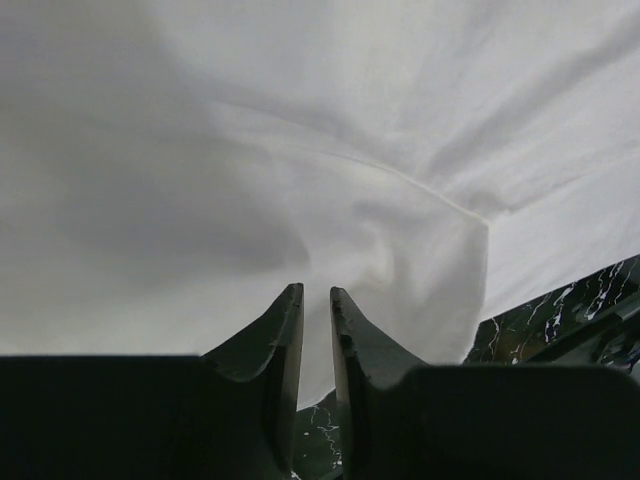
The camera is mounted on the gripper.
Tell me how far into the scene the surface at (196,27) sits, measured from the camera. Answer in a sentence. From the viewpoint of this photo, the surface at (196,27) is 10.8 centimetres away.
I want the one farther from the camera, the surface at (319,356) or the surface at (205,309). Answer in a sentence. Of the surface at (319,356) and the surface at (205,309), the camera is farther from the surface at (319,356).
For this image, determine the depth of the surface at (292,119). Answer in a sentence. The surface at (292,119) lies at roughly 13.7 centimetres from the camera.
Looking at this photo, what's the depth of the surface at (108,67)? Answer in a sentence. The surface at (108,67) has a depth from the camera of 10.3 centimetres.
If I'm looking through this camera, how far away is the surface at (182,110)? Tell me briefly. The depth of the surface at (182,110) is 12.1 centimetres.
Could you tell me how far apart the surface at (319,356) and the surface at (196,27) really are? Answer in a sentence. The surface at (319,356) and the surface at (196,27) are 16.3 centimetres apart.
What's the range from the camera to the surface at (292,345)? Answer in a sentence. Measured from the camera, the surface at (292,345) is 9.6 centimetres away.
